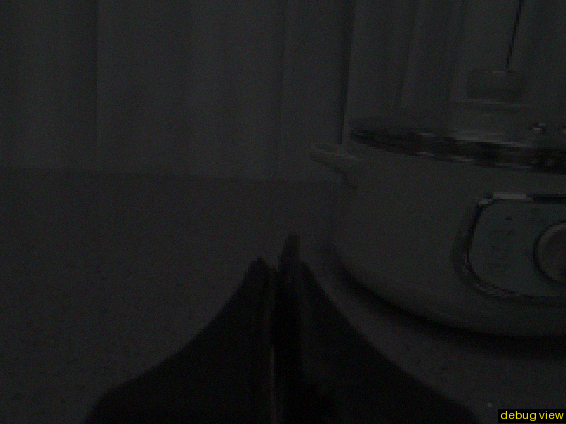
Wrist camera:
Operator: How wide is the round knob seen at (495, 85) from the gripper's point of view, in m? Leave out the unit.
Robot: 0.026
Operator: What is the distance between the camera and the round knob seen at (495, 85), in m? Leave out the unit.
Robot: 0.361
